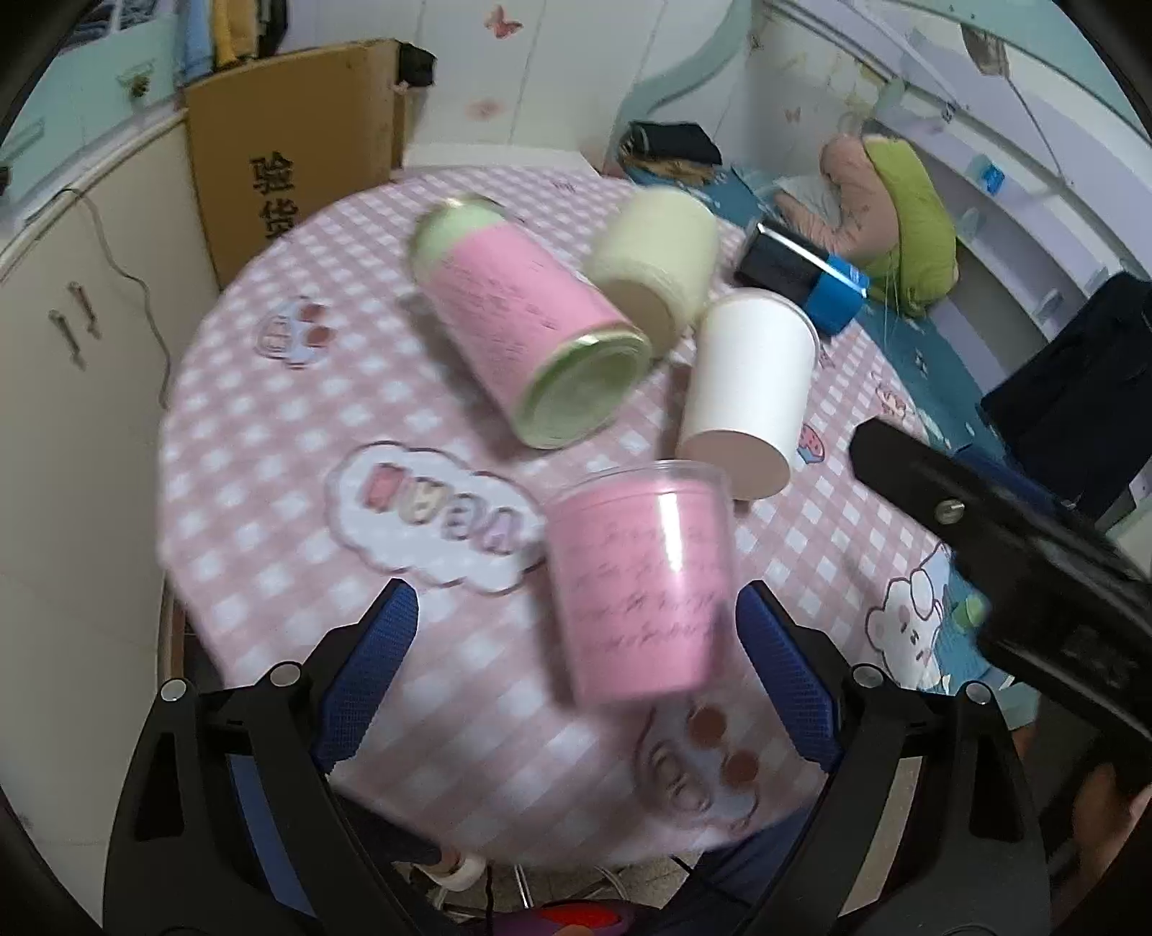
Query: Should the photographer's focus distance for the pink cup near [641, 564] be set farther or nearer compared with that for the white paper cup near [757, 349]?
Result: Nearer
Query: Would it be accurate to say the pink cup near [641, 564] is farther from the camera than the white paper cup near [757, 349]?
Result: No
